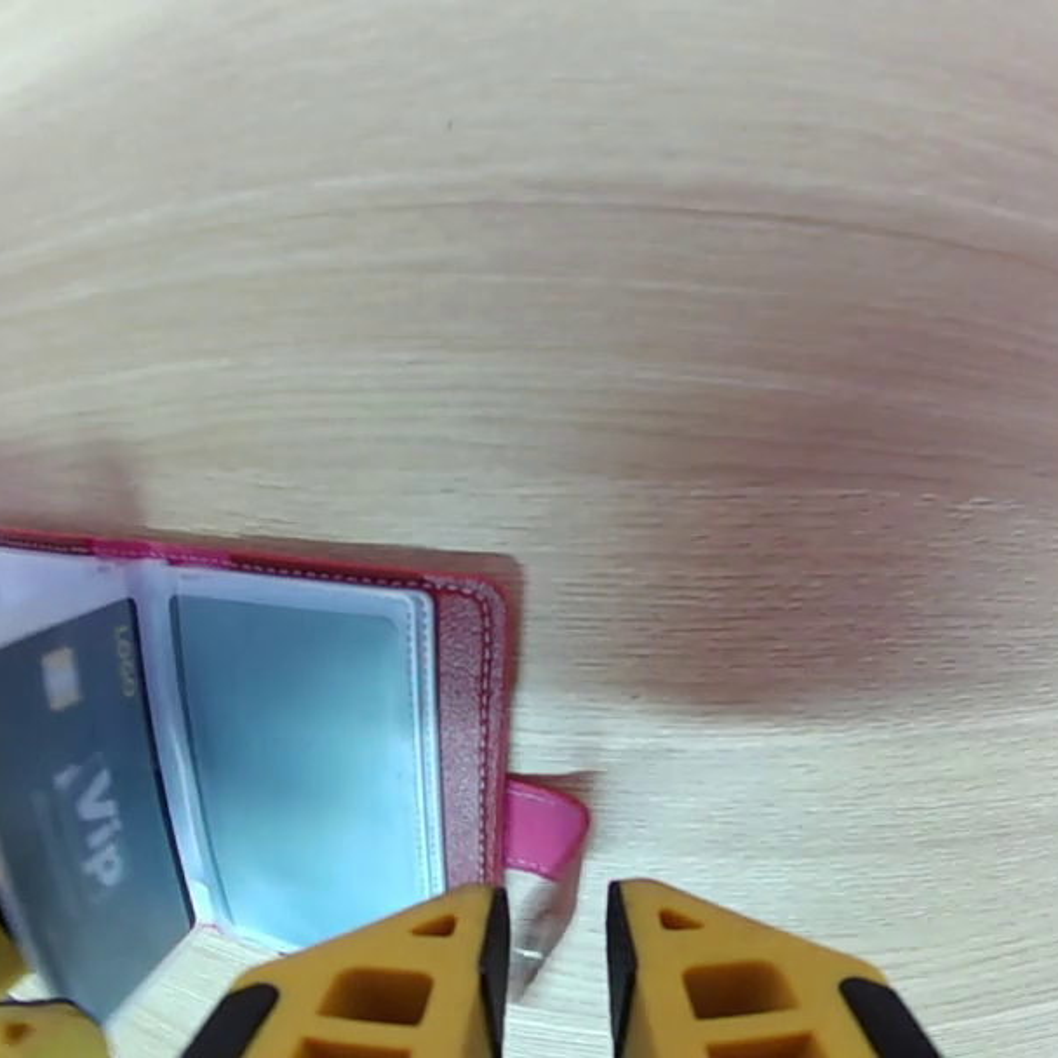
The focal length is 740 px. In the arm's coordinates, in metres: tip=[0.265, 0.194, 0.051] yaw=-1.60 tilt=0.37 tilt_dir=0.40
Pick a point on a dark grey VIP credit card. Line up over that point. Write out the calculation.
Dark grey VIP credit card: at (56, 721)
Where the gripper would land: (602, 769)
Error right in the picture ≈ -0.093 m
Error up in the picture ≈ 0.016 m
Picture right, in the arm's axes = (cos(yaw), sin(yaw)) = (cos(-1.60), sin(-1.60)) = (-0.029, -1.000)
Picture up, in the arm's axes = (-sin(yaw), cos(yaw)) = (1.000, -0.029)
Move = error right * picture right + error up * picture up = -0.093 * (-0.029, -1.000) + 0.016 * (1.000, -0.029) = (0.019, 0.093) m
New position = tip + move = (0.265, 0.194) + (0.019, 0.093) = (0.284, 0.287) m
Distance to move = sqrt(0.019^2 + 0.093^2) = 0.095 m
Lined up before moving (within 0.02 m)? 0.095 >= 0.02, so no
